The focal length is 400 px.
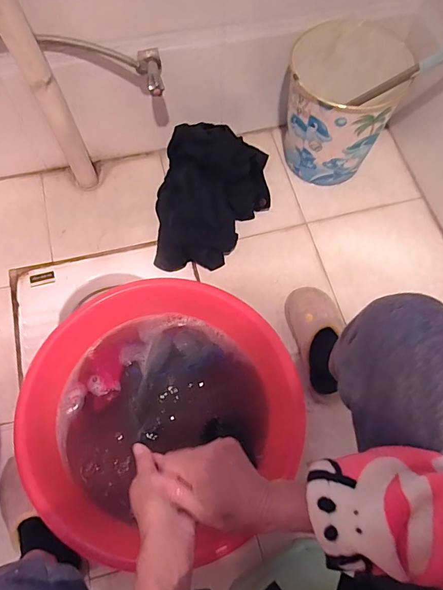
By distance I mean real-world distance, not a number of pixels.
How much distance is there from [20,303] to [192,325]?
41.0 cm

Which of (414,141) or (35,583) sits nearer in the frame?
(35,583)

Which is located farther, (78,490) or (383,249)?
(383,249)

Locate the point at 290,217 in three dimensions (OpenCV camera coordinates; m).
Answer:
(0.170, -0.190, 1.006)

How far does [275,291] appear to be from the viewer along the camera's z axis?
92.5 centimetres

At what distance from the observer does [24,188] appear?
3.344 feet

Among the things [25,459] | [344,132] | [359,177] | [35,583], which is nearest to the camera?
[35,583]

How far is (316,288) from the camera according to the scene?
35.90 inches

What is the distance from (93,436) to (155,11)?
32.31 inches

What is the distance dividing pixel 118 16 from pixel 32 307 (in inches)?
24.08

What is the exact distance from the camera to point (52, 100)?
2.647 feet

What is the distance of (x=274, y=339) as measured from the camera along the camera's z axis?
0.706 meters

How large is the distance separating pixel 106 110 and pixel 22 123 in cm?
19.7

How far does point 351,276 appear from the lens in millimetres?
944

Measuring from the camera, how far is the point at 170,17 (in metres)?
0.819

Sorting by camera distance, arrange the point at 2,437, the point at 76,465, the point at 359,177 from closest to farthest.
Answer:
the point at 76,465 → the point at 2,437 → the point at 359,177

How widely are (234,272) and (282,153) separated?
1.243ft

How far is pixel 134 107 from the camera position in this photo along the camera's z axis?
39.85 inches

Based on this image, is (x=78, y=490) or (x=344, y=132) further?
(x=344, y=132)

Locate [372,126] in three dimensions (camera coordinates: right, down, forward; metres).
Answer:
(0.312, -0.349, 0.856)

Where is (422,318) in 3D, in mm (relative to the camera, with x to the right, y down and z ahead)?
(193, 24, 389)

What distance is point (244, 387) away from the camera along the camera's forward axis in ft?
2.471

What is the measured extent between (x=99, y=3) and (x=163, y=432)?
0.786m
